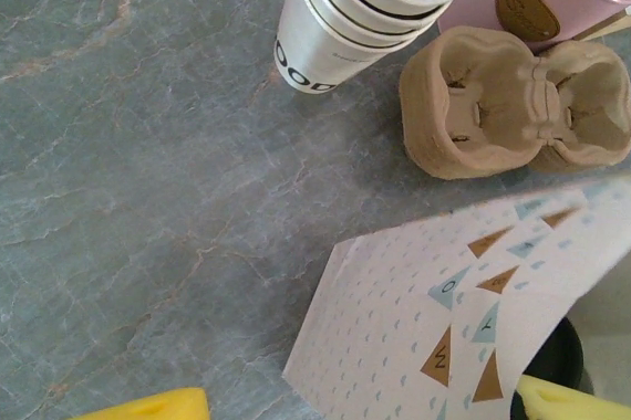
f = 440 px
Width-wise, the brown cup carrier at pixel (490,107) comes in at 10 cm.
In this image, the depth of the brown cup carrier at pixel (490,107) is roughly 36 cm.
